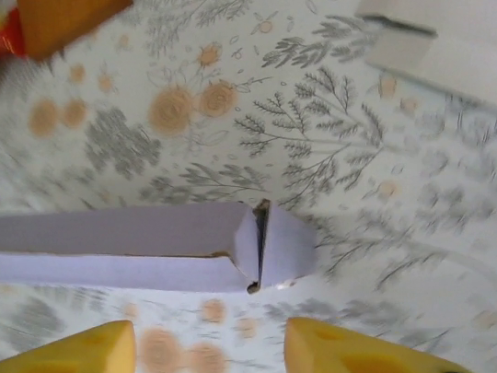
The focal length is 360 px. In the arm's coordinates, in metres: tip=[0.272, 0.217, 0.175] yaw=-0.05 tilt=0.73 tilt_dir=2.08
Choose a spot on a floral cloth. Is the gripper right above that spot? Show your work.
Floral cloth: pixel (213, 94)
Spot straight below the gripper: (313, 288)
Error right in the image: about -0.066 m
Error up in the image: about 0.148 m
Image right, in the arm's axes = (cos(yaw), sin(yaw)) = (cos(-0.05), sin(-0.05)) = (0.999, -0.050)
Image up, in the arm's axes = (-sin(yaw), cos(yaw)) = (0.050, 0.999)
Move = error right * image right + error up * image up = -0.066 * (0.999, -0.050) + 0.148 * (0.050, 0.999) = (-0.059, 0.151) m
New position = tip + move = (0.272, 0.217) + (-0.059, 0.151) = (0.213, 0.368) m
Distance to move = sqrt((-0.059)^2 + 0.151^2) = 0.162 m
Lined up (within 0.02 m)? 0.162 >= 0.02, so no
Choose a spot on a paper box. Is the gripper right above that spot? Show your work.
Paper box: pixel (214, 246)
Spot straight below the gripper: (313, 288)
Error right in the image: about -0.002 m
Error up in the image: about 0.024 m
Image right, in the arm's axes = (cos(yaw), sin(yaw)) = (cos(-0.05), sin(-0.05)) = (0.999, -0.050)
Image up, in the arm's axes = (-sin(yaw), cos(yaw)) = (0.050, 0.999)
Move = error right * image right + error up * image up = -0.002 * (0.999, -0.050) + 0.024 * (0.050, 0.999) = (-0.001, 0.024) m
New position = tip + move = (0.272, 0.217) + (-0.001, 0.024) = (0.271, 0.241) m
Distance to move = sqrt((-0.001)^2 + 0.024^2) = 0.024 m
Lined up (within 0.02 m)? 0.024 >= 0.02, so no
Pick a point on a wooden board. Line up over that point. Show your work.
Wooden board: pixel (59, 9)
Spot straight below the gripper: (313, 288)
Error right in the image: about -0.213 m
Error up in the image: about 0.257 m
Image right, in the arm's axes = (cos(yaw), sin(yaw)) = (cos(-0.05), sin(-0.05)) = (0.999, -0.050)
Image up, in the arm's axes = (-sin(yaw), cos(yaw)) = (0.050, 0.999)
Move = error right * image right + error up * image up = -0.213 * (0.999, -0.050) + 0.257 * (0.050, 0.999) = (-0.200, 0.267) m
New position = tip + move = (0.272, 0.217) + (-0.200, 0.267) = (0.072, 0.484) m
Distance to move = sqrt((-0.200)^2 + 0.267^2) = 0.334 m
Lined up to begin with (within 0.02 m)? 0.334 >= 0.02, so no
